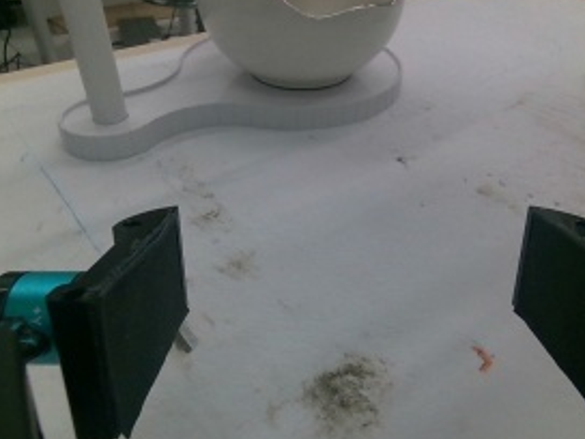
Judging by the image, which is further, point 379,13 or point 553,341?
point 379,13

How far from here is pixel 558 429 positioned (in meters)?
0.150

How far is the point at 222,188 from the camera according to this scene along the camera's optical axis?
0.832ft

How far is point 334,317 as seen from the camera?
7.36 inches

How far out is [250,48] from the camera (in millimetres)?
287

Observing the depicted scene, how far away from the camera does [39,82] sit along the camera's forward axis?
35.4 centimetres

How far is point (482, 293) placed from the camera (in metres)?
0.197

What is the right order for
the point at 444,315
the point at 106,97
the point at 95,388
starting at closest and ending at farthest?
the point at 95,388
the point at 444,315
the point at 106,97

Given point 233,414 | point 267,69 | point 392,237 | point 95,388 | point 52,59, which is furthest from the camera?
point 52,59

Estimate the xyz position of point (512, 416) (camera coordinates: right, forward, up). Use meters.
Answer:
(0.075, 0.154, -0.067)

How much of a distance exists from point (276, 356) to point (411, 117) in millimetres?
212

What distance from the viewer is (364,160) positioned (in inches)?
10.92

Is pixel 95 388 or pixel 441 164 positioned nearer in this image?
pixel 95 388

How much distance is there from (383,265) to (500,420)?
7.9 cm

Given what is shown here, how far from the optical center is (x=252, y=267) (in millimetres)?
208

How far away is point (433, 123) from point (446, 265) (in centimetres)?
13.9

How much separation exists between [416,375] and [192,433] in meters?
0.080

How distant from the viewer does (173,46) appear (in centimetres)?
42.7

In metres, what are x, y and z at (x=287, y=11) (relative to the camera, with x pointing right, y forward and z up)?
(-0.003, 0.261, 0.115)

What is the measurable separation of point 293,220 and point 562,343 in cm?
15.9

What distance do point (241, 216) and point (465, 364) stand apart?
12.4cm

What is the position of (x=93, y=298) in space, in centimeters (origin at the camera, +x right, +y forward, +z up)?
(-2.8, 6.6, -1.1)
